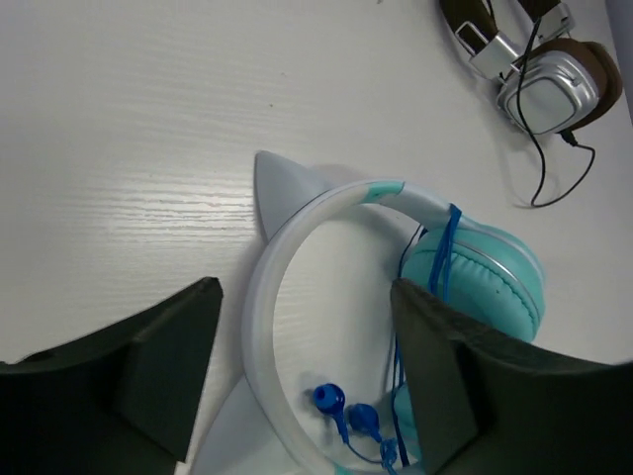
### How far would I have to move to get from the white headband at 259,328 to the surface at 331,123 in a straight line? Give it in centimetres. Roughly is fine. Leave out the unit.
14

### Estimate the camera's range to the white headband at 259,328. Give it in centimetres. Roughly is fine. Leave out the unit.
20

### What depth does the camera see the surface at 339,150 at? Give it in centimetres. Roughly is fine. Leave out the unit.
25

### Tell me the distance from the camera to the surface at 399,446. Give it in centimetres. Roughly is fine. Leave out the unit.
23

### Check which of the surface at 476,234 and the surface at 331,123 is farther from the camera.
surface at 331,123

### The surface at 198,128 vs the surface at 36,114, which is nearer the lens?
surface at 36,114

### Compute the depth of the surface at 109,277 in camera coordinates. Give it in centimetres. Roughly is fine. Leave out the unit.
17

